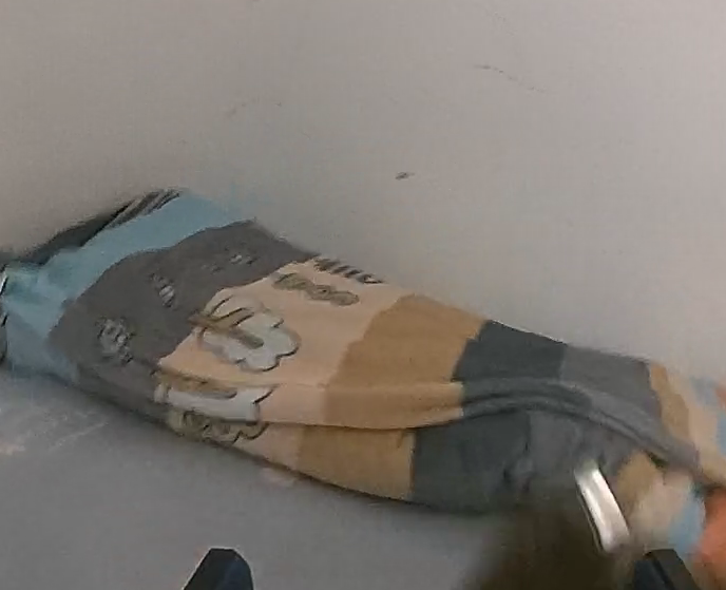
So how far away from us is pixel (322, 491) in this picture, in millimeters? 576 mm.
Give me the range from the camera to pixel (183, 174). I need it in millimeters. 1061 mm.
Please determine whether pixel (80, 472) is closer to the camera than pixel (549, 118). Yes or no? Yes.
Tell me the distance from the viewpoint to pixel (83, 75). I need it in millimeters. 803 mm.
